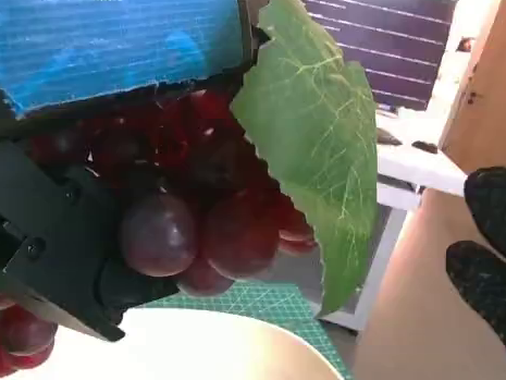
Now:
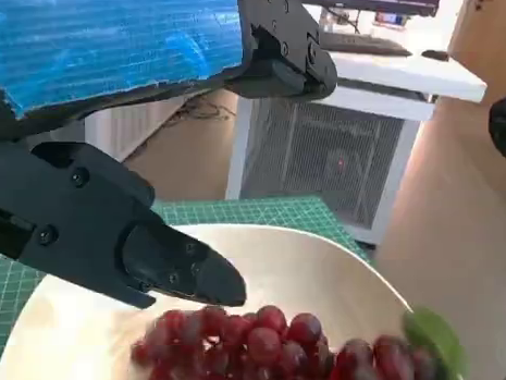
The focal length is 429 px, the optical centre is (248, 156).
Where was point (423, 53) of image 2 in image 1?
[413, 144]
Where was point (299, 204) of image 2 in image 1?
[278, 291]
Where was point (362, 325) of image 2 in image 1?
out of view
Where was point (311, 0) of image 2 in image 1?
hidden
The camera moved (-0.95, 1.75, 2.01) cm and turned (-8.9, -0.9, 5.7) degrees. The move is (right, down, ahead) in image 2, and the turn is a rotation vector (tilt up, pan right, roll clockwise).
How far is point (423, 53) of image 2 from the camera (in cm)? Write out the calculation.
Match in image 1: (413, 144)
Lens distortion: small
Corrected for the turn = (413, 144) rotated by (8.9, 0.9, -5.7) degrees = (419, 59)
Parallax in y = 59 - 53 = 6 px, too small to triangulate
Depth by eye ≈ 148.0 cm
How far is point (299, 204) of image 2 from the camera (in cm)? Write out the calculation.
Match in image 1: (278, 291)
Lens distortion: small
Corrected for the turn = (278, 291) rotated by (8.9, 0.9, -5.7) degrees = (293, 217)
Parallax in y = 217 - 204 = 13 px
Pixels from centre = 217 - 156 = 61 px
Depth = (focal length · move down - pixels from centre · move ahead) / parallax = (429 · 1.75 - 61 · 2.01) / 13 = (750.75 - 122.61) / 13 = 628.14 / 13 = 48.3 cm
